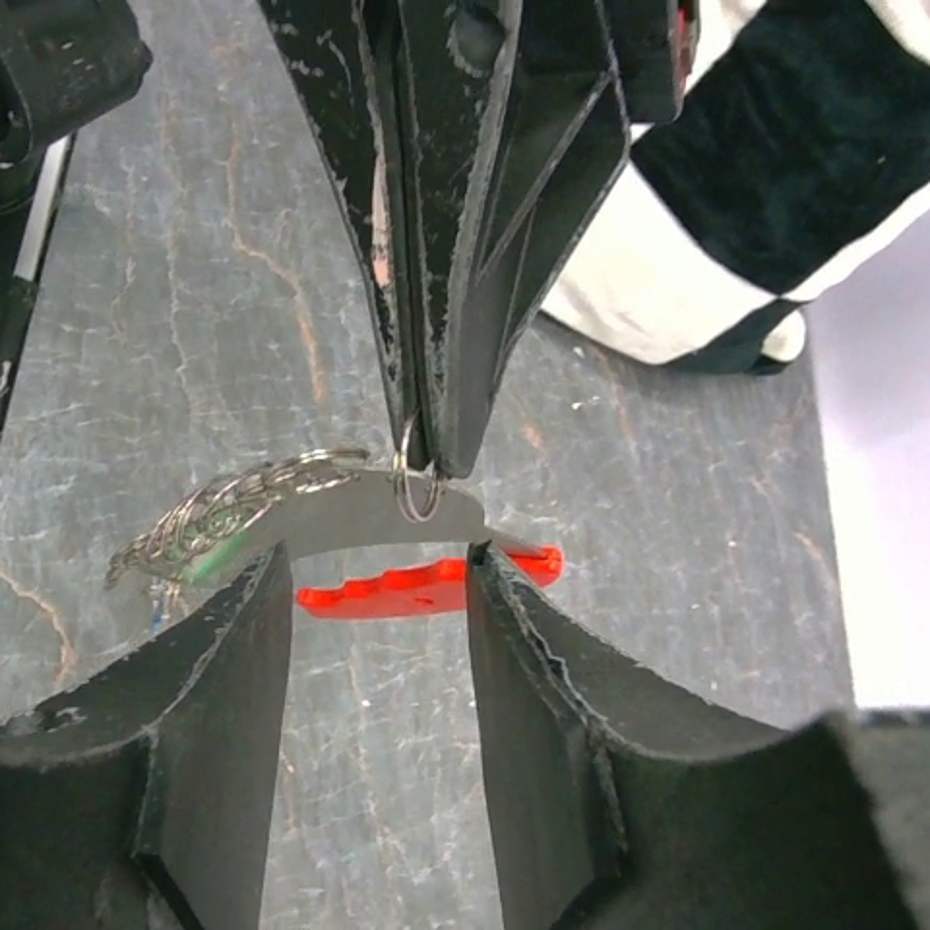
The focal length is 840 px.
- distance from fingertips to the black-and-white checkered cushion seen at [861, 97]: 44.7 cm
